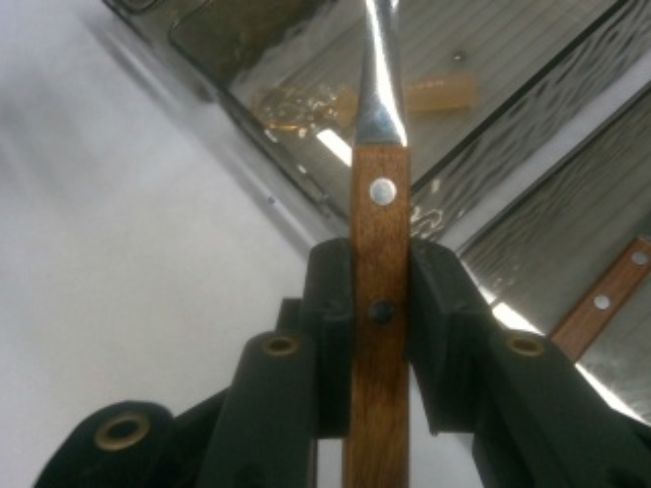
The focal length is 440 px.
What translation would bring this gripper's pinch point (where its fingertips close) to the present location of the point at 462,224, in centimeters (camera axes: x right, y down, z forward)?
(6.0, -1.7, 11.8)

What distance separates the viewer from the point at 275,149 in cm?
18.7

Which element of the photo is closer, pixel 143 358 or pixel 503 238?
pixel 503 238

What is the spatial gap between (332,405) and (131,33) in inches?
14.42

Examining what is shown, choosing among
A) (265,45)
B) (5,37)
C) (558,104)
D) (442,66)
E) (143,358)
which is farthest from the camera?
(5,37)

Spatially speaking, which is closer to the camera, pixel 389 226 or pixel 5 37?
pixel 389 226

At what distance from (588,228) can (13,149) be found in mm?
382

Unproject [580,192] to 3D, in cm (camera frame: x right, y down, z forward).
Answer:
(12.6, -2.6, 21.3)

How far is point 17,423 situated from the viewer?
0.249 metres

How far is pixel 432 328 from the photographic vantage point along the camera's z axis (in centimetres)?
7.3

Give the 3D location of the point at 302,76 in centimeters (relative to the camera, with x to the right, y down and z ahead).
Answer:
(-1.5, -11.0, 28.9)

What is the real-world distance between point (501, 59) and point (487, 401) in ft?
0.814

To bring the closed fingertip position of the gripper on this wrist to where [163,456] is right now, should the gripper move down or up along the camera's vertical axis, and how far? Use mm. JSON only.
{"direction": "down", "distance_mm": 19}

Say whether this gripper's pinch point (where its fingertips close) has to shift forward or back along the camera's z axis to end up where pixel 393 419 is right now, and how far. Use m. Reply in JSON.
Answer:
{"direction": "back", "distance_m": 0.027}

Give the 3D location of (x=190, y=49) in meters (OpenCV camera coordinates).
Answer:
(-0.070, -0.101, 0.232)

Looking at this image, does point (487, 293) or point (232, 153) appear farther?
point (232, 153)

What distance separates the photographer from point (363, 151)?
8.5cm

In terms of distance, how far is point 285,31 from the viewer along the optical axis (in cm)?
29.8

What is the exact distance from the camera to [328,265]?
0.086 meters

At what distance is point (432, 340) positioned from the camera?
0.240ft

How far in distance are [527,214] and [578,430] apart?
0.134 metres

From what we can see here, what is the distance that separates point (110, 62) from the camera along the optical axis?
34.0 centimetres

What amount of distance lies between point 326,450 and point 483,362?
16.2cm

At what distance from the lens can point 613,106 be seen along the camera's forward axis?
23.1 centimetres

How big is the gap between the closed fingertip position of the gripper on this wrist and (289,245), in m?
0.142

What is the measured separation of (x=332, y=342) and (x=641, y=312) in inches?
7.37

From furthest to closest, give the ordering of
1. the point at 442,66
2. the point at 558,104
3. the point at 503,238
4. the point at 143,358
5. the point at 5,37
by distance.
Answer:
the point at 5,37 > the point at 442,66 > the point at 143,358 > the point at 558,104 > the point at 503,238
